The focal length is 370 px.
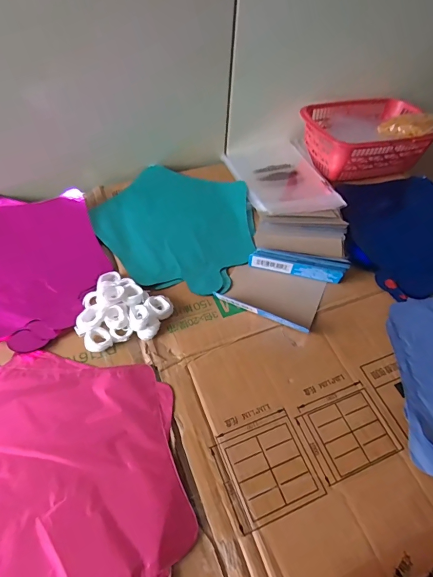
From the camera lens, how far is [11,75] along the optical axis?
2.140ft

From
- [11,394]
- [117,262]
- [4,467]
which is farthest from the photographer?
[117,262]

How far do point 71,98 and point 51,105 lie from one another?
3.9cm

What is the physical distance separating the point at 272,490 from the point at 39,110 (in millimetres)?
725

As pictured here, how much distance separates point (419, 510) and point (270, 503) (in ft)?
0.438

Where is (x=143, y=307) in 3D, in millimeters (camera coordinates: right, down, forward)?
(-81, 21, 409)

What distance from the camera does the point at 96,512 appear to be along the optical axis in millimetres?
304

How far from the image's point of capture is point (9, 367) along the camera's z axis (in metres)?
0.377

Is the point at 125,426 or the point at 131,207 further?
the point at 131,207

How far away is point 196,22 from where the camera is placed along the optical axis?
566 mm

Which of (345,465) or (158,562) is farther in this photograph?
(345,465)

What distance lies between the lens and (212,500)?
31.6cm

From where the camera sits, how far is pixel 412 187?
662 mm

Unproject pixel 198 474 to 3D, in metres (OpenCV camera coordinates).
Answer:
(-0.016, 0.166, 0.327)

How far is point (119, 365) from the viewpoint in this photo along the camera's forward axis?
1.260 feet

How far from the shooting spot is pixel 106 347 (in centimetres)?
39.0

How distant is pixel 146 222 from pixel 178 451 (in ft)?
1.032

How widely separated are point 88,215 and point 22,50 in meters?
0.368

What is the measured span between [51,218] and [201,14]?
1.250 feet

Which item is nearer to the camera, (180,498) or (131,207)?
(180,498)

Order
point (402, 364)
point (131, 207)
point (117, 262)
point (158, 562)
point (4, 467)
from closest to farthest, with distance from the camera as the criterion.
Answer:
1. point (158, 562)
2. point (4, 467)
3. point (402, 364)
4. point (117, 262)
5. point (131, 207)

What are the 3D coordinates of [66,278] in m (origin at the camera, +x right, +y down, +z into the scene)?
(-0.186, -0.013, 0.454)

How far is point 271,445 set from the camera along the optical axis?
1.135 ft
